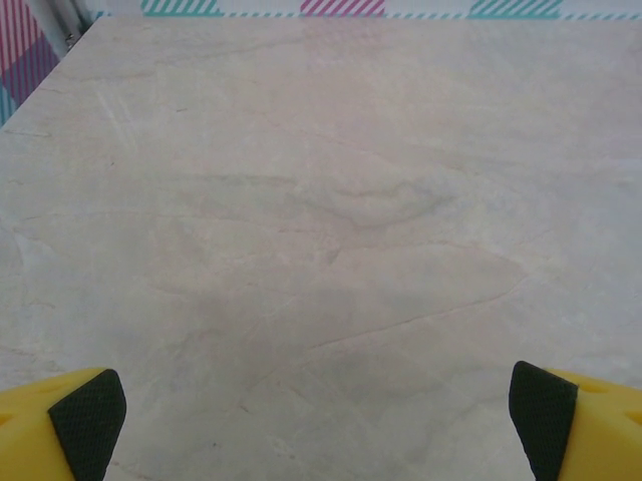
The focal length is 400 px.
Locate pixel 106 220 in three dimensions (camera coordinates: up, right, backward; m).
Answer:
(0.013, -0.126, -0.237)

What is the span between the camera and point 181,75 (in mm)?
333

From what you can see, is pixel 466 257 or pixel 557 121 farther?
pixel 557 121

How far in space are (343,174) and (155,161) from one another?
128mm

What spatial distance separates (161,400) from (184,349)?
0.02m

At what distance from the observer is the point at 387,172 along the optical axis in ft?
0.83

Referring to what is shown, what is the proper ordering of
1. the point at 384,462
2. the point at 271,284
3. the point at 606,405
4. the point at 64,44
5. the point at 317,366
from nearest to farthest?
the point at 606,405
the point at 384,462
the point at 317,366
the point at 271,284
the point at 64,44

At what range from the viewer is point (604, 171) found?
0.25 m

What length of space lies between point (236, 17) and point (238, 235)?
0.28m

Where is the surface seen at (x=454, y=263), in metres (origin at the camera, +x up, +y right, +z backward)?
(-0.011, 0.075, -0.211)

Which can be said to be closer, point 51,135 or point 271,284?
point 271,284

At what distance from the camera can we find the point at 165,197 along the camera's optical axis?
0.25 metres

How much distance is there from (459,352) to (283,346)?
0.08 m

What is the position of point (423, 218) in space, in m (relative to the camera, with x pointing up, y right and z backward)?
(0.013, 0.063, -0.230)

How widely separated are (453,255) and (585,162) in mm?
123

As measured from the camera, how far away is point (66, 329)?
19.5 cm

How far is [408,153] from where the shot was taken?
26.4 centimetres

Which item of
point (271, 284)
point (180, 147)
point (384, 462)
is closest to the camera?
point (384, 462)

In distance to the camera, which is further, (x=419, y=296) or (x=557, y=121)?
(x=557, y=121)

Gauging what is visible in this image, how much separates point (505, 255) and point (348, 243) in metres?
0.09

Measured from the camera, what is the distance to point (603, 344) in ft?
0.60

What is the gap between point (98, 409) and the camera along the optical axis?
0.09 m

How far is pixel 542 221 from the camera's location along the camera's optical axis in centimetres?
22.6
